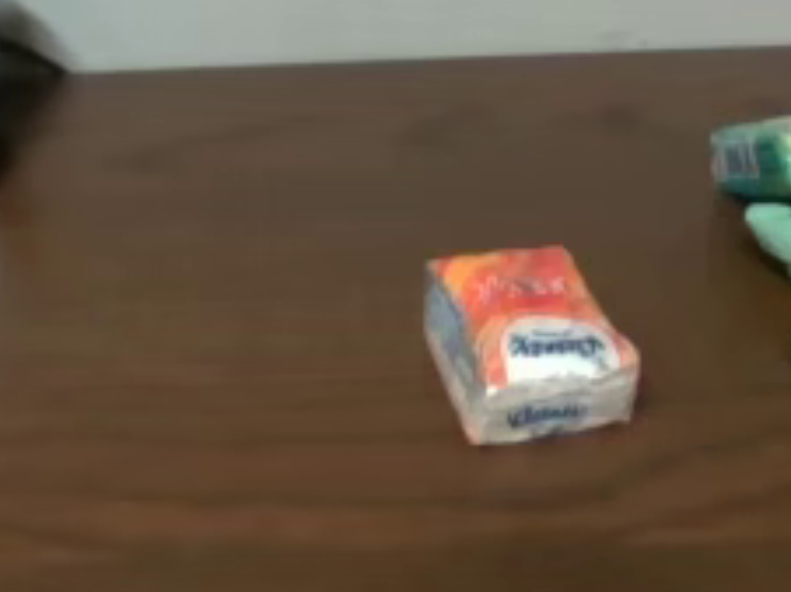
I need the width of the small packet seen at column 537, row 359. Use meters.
Probably around 0.061 meters.
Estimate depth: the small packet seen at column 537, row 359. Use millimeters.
352 millimeters.
